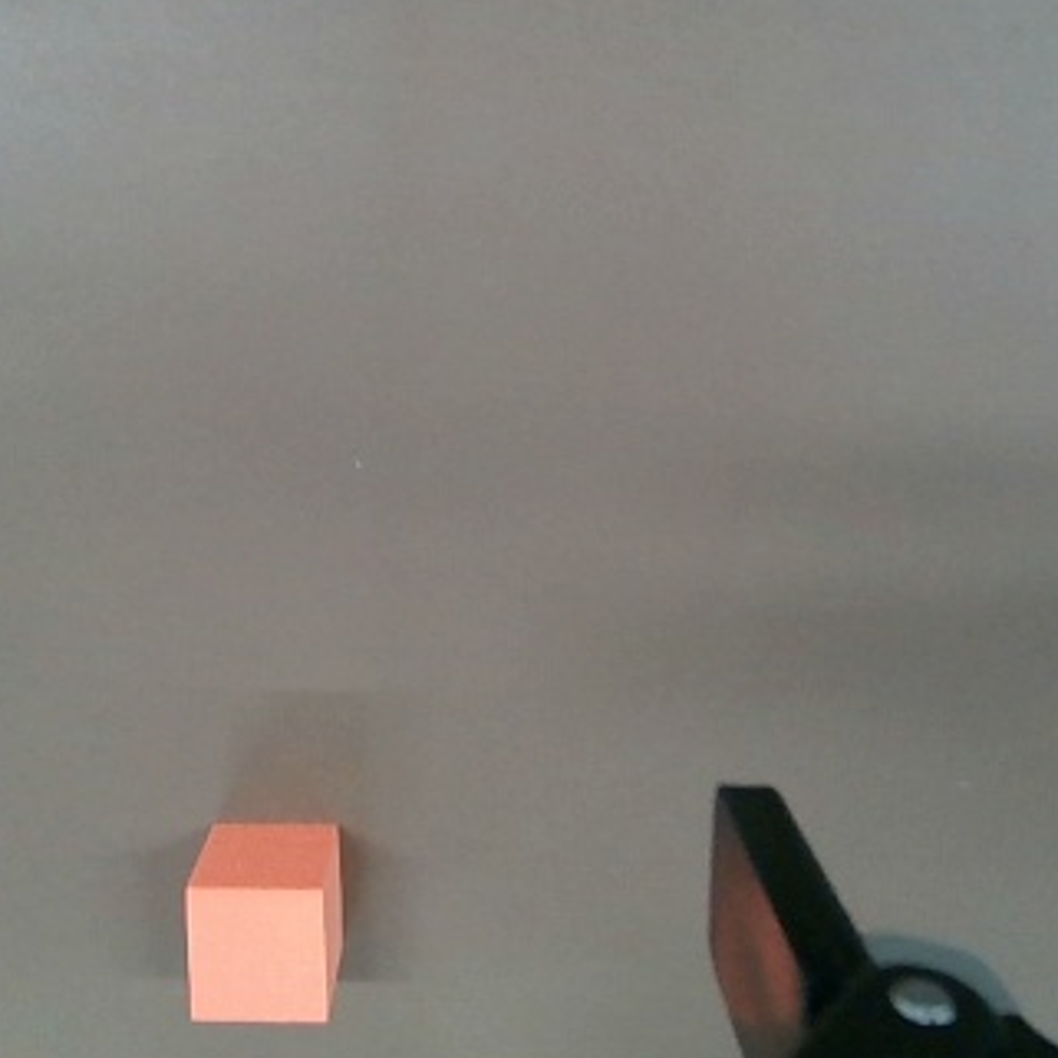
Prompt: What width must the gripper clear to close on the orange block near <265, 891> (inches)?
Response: 2.6

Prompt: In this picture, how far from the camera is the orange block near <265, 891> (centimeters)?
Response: 54.5

